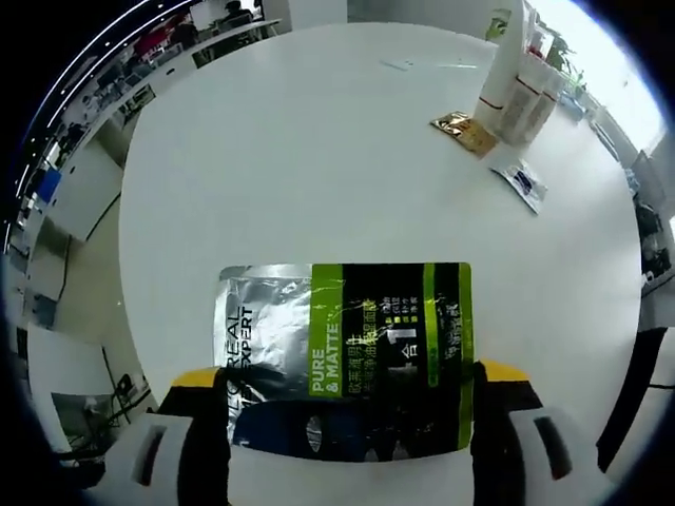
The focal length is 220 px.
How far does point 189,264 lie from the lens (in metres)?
0.139

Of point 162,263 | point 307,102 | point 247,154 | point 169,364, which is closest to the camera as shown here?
point 169,364

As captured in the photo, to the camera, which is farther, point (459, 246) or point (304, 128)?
point (304, 128)

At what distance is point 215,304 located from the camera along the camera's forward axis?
129 millimetres

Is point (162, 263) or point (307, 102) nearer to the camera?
point (162, 263)

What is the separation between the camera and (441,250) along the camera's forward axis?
5.45 inches

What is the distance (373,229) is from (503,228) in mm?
107

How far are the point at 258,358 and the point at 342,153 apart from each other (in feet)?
0.536

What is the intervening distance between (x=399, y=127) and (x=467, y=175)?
80mm

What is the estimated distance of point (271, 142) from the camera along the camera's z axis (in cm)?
17.6

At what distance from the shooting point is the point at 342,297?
0.411 ft

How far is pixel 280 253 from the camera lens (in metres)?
0.140

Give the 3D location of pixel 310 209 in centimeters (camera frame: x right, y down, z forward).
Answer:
(-2.6, -4.0, 15.0)

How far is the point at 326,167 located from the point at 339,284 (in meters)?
0.096

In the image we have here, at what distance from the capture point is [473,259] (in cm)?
13.6

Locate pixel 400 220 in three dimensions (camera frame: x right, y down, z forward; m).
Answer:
(0.036, -0.031, 0.146)

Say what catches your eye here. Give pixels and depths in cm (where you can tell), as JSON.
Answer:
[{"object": "small gold sachet", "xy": [463, 131], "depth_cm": 17.9}, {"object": "small clear blue-printed packet", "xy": [524, 186]}, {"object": "round white table", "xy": [316, 158], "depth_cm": 16.6}]

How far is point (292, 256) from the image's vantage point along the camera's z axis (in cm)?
13.8
